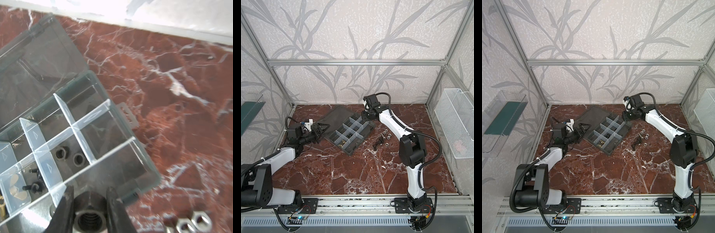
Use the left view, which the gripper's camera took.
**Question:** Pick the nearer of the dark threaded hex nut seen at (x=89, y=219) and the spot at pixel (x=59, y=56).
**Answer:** the dark threaded hex nut seen at (x=89, y=219)

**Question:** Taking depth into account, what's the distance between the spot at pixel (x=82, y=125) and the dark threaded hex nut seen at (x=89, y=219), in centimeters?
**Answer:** 18.0 cm

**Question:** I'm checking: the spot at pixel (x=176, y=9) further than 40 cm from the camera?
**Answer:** no

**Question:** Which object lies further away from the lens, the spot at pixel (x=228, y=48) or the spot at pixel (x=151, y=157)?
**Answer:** the spot at pixel (x=228, y=48)

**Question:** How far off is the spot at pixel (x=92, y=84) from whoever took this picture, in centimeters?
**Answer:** 26.2 cm

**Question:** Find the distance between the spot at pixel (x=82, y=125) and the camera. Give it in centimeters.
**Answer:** 23.7 cm

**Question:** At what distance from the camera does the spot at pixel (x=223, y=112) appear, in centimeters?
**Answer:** 26.7 cm

